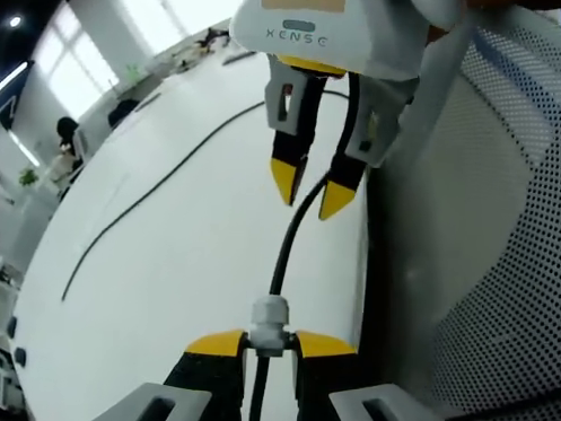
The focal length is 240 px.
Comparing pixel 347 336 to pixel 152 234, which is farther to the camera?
pixel 152 234

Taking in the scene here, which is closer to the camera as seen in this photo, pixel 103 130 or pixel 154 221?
pixel 154 221

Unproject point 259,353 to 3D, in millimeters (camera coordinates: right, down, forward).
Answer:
(-10, 69, 101)

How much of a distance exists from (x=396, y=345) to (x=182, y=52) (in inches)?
64.98

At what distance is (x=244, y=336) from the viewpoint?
9.7 cm

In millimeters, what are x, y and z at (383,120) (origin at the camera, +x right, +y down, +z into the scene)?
(56, -50, 115)

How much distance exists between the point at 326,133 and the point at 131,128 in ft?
2.924

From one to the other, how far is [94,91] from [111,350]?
3.587 m

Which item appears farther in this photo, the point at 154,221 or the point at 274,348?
the point at 154,221

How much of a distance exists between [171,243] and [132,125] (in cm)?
84.5

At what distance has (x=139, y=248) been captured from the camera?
337mm

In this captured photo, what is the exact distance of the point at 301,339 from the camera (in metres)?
0.093

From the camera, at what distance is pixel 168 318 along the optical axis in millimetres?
243

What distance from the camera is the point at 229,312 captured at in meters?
0.229

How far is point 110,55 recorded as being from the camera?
1827 millimetres

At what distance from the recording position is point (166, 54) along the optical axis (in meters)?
1.962

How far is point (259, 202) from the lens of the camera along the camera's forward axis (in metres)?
0.310
